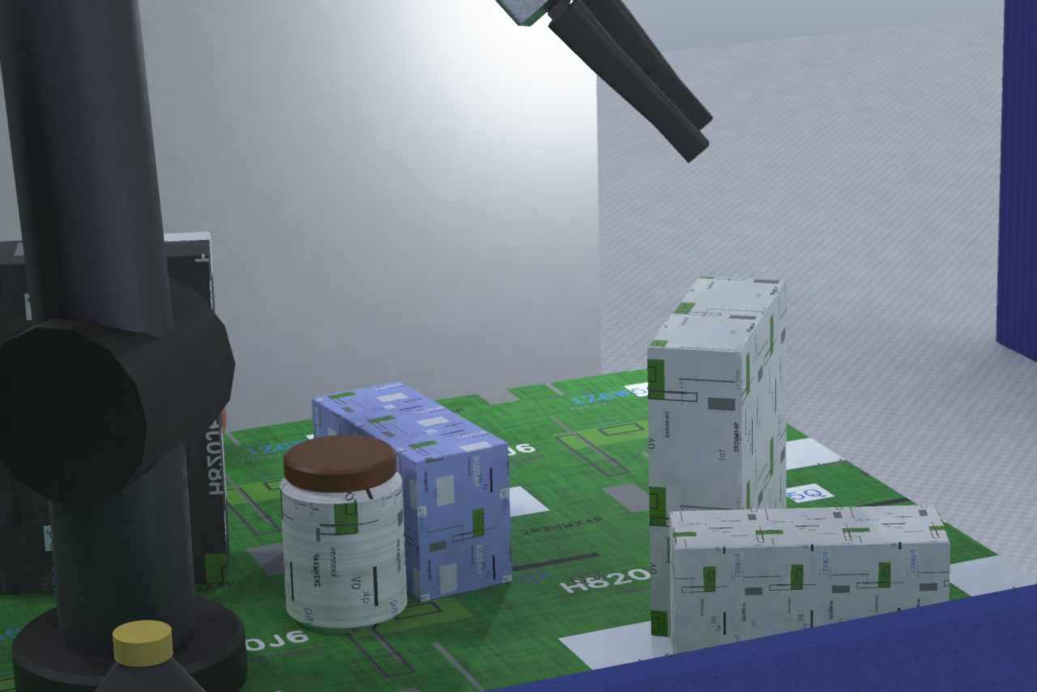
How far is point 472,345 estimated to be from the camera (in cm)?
244.8

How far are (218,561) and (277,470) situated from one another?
0.724 feet

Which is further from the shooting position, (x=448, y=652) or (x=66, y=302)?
(x=448, y=652)

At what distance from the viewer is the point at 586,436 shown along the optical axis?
6.983 ft

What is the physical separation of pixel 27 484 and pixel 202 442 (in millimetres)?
225

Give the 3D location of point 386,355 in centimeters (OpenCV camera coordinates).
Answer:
(-11.3, 0.8, 241.8)

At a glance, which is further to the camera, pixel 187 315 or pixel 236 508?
pixel 236 508

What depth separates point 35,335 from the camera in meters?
1.594

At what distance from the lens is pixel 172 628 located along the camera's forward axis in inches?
65.78

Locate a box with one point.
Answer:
(435,485)

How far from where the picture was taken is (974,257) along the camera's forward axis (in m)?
5.066

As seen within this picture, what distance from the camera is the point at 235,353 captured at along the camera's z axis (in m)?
2.365

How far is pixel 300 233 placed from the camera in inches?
92.85

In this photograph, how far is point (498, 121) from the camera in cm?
240.1

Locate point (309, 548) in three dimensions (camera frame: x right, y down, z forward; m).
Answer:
(-0.130, 0.126, 1.762)

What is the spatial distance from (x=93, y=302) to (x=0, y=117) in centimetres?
67.7

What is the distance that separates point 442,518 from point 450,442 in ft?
0.164

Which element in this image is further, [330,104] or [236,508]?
[330,104]
